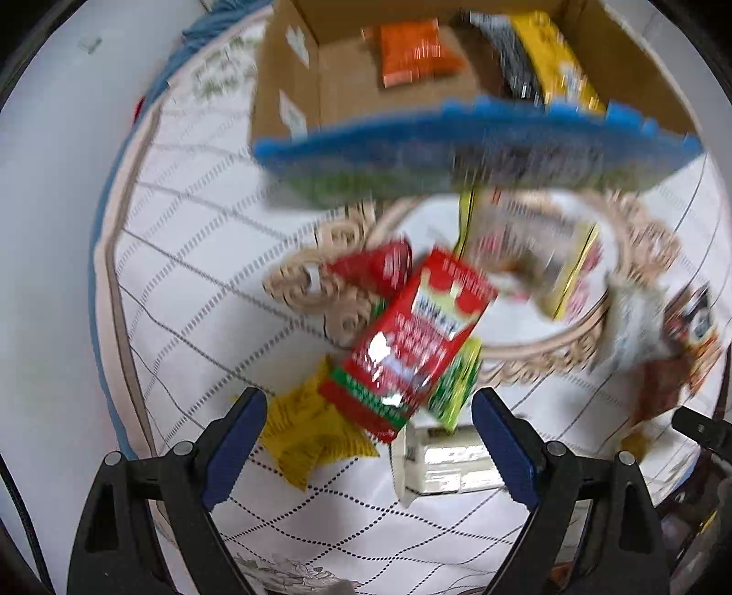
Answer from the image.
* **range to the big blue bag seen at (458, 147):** 12.5 cm
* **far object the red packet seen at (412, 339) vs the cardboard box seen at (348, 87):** the cardboard box
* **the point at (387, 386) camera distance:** 16.7 cm
